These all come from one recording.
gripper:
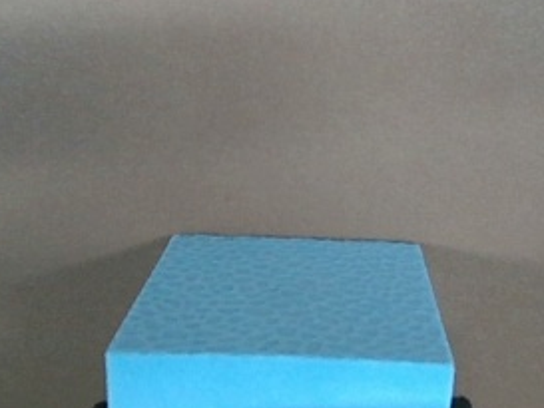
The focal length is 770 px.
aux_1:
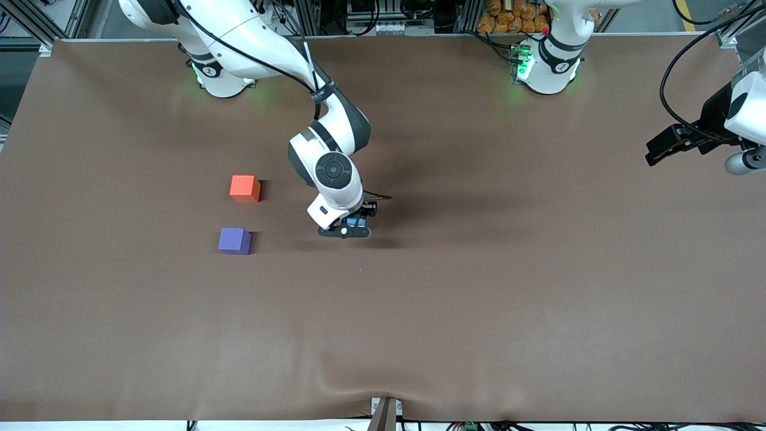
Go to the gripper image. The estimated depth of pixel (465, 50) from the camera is seven inches.
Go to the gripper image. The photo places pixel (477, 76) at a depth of seven inches.
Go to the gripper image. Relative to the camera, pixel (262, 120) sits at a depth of seven inches.
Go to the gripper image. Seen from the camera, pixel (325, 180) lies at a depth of seven inches.
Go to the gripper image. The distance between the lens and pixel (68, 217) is eight inches.
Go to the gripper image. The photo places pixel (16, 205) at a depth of eight inches.
